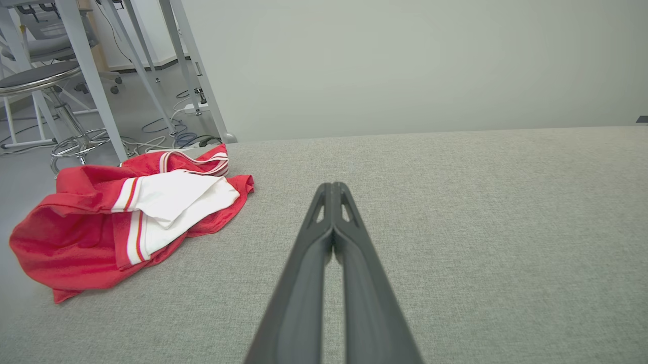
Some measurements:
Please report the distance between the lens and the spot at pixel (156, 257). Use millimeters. Approx. 273 mm
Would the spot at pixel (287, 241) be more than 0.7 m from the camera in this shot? No
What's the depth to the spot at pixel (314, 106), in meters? Approx. 0.675 m
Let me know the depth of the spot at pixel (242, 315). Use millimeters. Approx. 224 mm
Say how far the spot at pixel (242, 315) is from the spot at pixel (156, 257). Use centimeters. Approx. 13.0 cm
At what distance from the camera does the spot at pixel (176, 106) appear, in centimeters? Approx. 170.3 cm
